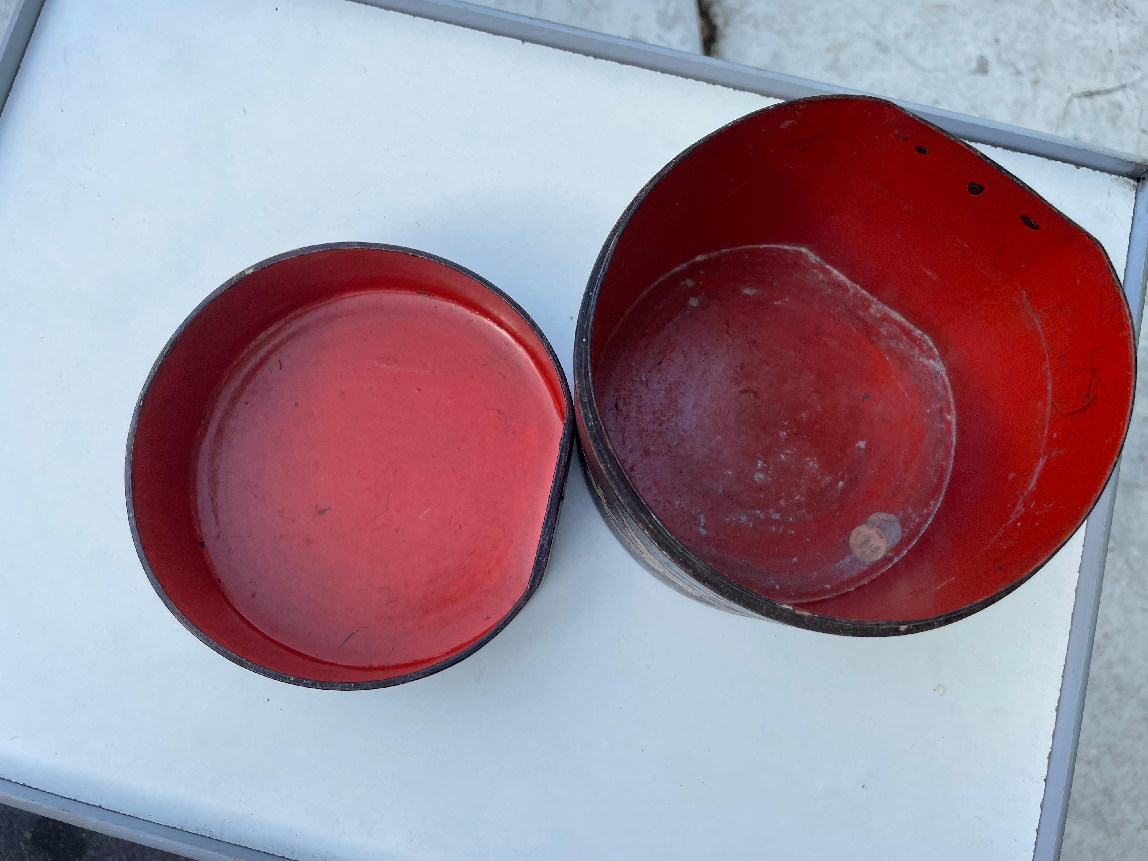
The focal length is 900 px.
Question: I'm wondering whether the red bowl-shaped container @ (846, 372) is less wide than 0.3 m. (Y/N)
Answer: Y

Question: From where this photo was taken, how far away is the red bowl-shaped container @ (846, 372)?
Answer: 0.292 m

